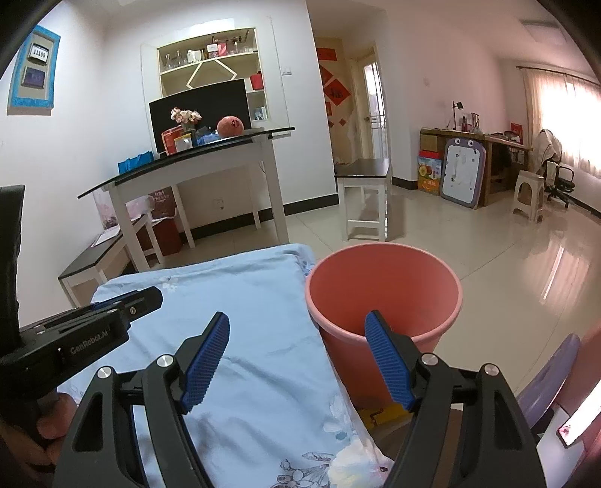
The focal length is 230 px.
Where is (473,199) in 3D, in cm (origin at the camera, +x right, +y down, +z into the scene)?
(170.7, -54.8, 174.5)

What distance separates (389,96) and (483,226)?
1901 mm

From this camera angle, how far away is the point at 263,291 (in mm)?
372

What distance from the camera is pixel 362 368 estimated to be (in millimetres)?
261

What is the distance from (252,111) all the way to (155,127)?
85.3cm

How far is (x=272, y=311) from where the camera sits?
1.060 feet

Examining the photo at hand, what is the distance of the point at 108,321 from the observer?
82mm

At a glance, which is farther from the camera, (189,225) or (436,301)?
(189,225)

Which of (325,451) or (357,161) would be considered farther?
(357,161)

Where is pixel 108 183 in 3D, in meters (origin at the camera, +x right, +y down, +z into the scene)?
(-0.589, -0.223, 0.509)

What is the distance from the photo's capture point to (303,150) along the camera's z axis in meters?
1.961

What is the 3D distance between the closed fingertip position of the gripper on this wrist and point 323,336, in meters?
0.161

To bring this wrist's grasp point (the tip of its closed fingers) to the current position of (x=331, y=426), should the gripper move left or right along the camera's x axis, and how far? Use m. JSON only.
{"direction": "right", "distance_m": 0.027}

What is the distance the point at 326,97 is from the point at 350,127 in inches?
23.81

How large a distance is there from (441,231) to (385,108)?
187.1cm

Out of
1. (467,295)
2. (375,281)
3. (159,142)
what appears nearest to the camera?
(375,281)

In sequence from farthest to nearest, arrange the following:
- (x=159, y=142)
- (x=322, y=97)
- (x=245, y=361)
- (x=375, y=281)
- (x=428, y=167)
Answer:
(x=428, y=167) → (x=322, y=97) → (x=159, y=142) → (x=375, y=281) → (x=245, y=361)

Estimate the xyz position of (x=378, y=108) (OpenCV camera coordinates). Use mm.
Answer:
(1126, -2086, 2667)

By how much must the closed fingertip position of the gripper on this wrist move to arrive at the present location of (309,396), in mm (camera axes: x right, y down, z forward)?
(9, 100, 64)

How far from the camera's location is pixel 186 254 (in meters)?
1.732

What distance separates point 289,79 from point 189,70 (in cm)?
89.0

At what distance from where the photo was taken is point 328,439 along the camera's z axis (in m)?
0.148

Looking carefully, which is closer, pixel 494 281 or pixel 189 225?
pixel 494 281

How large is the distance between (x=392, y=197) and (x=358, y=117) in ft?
5.268

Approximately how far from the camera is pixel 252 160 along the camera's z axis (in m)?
0.764

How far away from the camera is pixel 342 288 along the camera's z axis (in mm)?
390

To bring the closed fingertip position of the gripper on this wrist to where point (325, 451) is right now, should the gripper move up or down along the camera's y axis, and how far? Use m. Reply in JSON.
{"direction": "down", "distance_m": 0.124}
